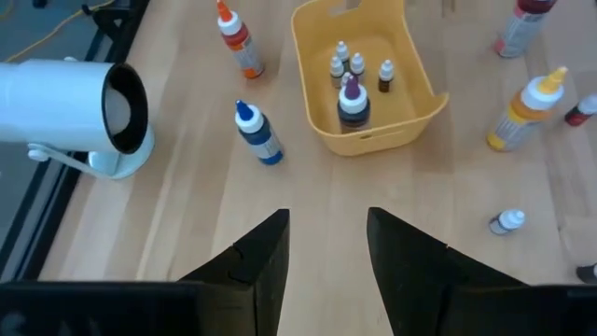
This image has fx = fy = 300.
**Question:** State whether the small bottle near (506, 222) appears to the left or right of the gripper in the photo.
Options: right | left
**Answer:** right

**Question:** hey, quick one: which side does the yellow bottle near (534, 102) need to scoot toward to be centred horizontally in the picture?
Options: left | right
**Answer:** left

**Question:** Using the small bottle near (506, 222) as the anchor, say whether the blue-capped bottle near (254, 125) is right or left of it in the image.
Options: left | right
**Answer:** left

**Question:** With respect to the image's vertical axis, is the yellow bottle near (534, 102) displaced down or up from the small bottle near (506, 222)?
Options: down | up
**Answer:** up

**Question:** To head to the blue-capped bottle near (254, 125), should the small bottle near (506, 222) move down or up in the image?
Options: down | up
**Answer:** up

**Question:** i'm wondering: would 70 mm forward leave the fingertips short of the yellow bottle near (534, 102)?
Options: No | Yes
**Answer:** Yes

